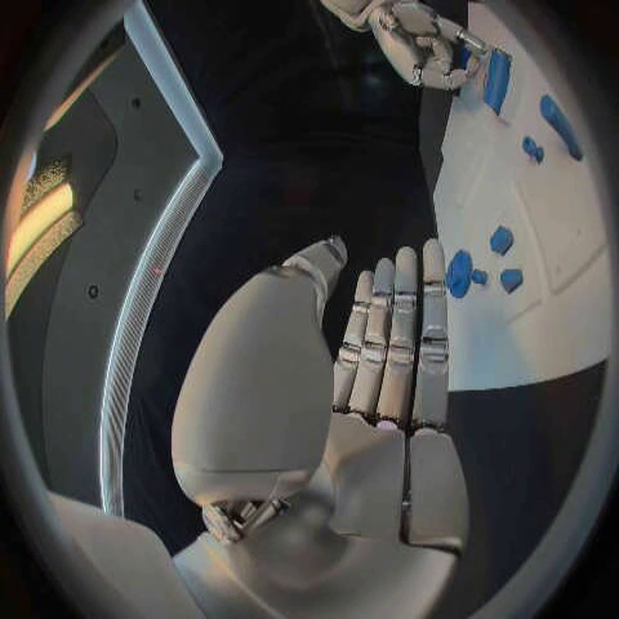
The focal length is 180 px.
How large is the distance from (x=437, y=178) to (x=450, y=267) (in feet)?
0.733

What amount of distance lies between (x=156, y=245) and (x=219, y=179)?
751mm

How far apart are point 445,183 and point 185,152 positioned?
2.020 metres

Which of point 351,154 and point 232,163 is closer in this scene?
point 351,154

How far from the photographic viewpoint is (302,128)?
1.064 meters

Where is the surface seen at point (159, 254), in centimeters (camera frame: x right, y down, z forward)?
(-129.8, -37.4, 113.0)

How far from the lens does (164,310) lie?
1.070m

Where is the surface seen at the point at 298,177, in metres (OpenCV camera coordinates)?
(-0.082, -0.670, 0.988)

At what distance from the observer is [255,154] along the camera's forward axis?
127.5 cm

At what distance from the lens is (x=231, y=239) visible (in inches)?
39.85

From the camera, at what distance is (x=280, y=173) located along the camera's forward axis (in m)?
1.059

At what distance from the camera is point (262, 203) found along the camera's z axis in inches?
40.05

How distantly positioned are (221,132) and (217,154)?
0.196 metres

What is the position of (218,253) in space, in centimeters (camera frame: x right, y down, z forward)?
(-60.0, -29.0, 101.7)

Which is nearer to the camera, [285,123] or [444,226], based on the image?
[444,226]

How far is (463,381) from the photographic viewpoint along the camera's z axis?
180 mm

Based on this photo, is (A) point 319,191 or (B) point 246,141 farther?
(B) point 246,141

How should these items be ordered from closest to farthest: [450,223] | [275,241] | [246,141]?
1. [450,223]
2. [275,241]
3. [246,141]

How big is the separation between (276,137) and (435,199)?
141.1 cm

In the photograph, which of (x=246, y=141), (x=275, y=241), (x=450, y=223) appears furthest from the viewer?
(x=246, y=141)

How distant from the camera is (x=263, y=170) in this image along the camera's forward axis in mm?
1139

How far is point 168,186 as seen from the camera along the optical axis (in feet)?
3.645

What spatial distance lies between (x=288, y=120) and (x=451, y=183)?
1.353 metres
